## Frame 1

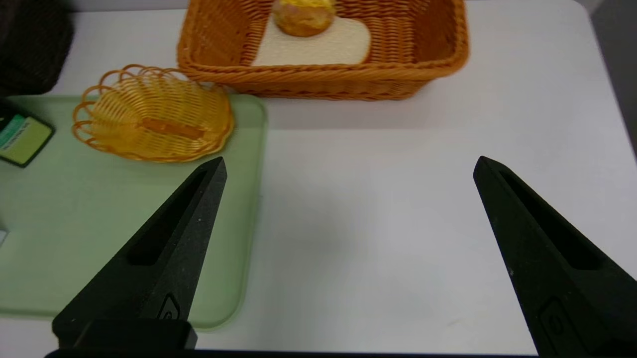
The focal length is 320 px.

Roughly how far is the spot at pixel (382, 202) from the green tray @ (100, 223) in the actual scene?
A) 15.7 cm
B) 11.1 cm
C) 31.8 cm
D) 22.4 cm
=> C) 31.8 cm
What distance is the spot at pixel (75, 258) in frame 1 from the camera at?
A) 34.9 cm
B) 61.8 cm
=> A) 34.9 cm
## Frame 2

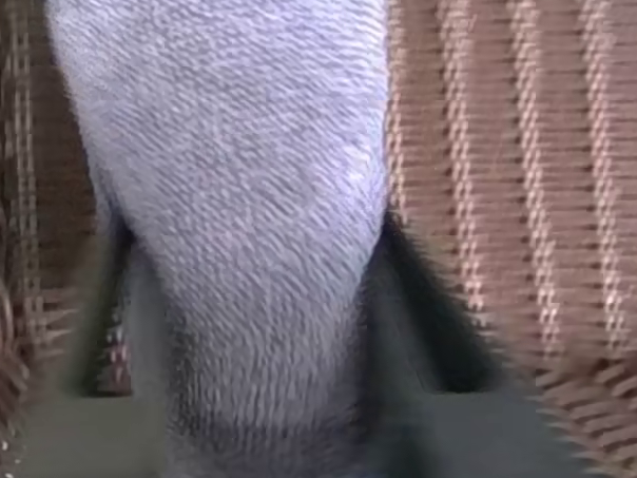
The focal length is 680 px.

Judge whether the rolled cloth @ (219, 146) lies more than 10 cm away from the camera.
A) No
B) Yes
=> B) Yes
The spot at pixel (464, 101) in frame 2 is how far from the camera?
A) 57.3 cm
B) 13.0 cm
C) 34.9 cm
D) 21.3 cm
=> D) 21.3 cm
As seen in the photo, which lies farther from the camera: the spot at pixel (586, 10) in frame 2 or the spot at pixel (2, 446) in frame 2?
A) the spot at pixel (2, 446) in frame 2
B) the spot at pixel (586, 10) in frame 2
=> B) the spot at pixel (586, 10) in frame 2
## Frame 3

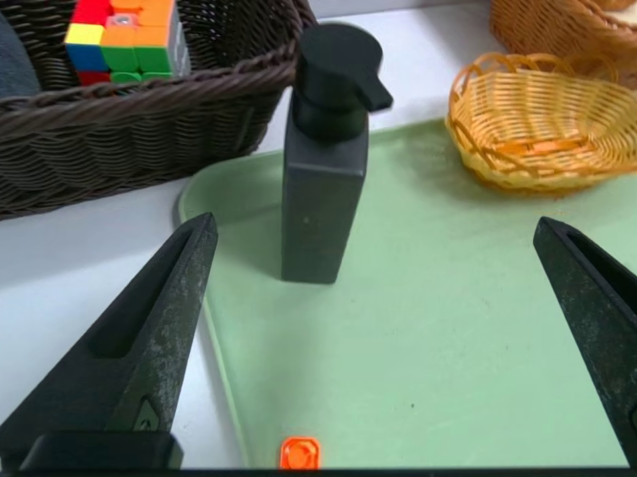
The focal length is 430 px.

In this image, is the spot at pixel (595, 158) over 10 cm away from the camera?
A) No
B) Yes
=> B) Yes
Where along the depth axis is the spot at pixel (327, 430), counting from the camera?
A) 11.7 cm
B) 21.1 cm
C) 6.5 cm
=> B) 21.1 cm
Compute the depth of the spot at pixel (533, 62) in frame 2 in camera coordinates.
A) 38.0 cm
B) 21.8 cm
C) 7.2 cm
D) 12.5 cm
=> B) 21.8 cm
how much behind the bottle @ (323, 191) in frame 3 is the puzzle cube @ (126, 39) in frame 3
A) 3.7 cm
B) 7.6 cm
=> B) 7.6 cm
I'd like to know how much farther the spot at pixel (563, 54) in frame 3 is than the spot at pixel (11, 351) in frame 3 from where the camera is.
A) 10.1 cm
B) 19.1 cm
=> A) 10.1 cm
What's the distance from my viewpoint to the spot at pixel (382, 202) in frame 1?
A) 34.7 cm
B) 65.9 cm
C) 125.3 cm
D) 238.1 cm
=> A) 34.7 cm
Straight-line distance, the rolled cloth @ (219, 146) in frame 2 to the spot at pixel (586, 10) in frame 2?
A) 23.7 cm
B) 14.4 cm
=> B) 14.4 cm
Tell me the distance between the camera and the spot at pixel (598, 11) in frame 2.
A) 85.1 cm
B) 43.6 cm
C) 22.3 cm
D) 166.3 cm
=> C) 22.3 cm
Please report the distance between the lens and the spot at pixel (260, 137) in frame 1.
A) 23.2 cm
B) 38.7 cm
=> B) 38.7 cm
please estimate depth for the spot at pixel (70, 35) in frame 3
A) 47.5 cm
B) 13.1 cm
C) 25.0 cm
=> C) 25.0 cm
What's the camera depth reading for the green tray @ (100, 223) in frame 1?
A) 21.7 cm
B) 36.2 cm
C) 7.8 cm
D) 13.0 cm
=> B) 36.2 cm
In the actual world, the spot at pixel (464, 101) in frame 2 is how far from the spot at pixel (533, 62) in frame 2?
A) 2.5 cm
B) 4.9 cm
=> A) 2.5 cm
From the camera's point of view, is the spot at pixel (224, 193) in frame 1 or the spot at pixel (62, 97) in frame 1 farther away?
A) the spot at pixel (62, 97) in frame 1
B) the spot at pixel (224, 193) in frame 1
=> A) the spot at pixel (62, 97) in frame 1
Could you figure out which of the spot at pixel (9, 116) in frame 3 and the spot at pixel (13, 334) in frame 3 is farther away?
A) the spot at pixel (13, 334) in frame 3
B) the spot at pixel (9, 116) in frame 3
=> A) the spot at pixel (13, 334) in frame 3
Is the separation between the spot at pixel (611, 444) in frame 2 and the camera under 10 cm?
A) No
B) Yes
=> A) No
